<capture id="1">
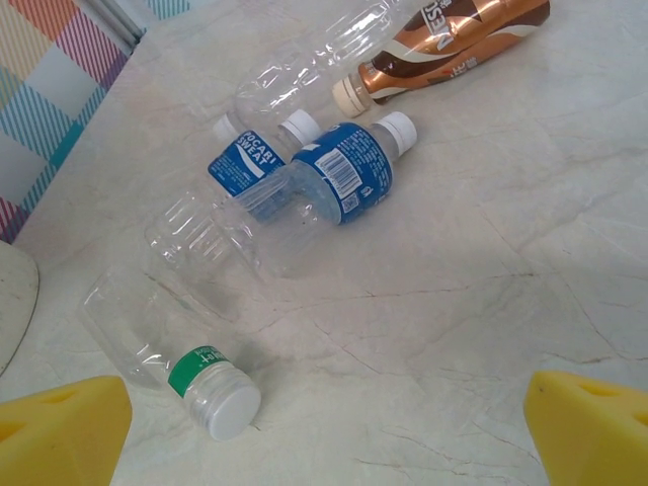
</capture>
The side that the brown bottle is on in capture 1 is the right.
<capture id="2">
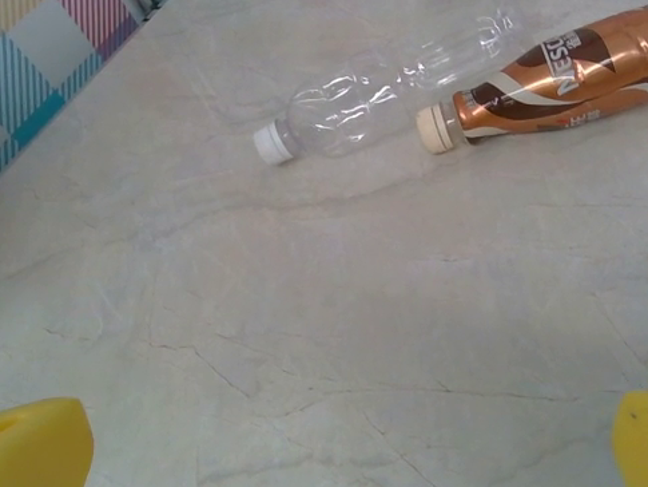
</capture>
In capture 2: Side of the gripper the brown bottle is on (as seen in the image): right
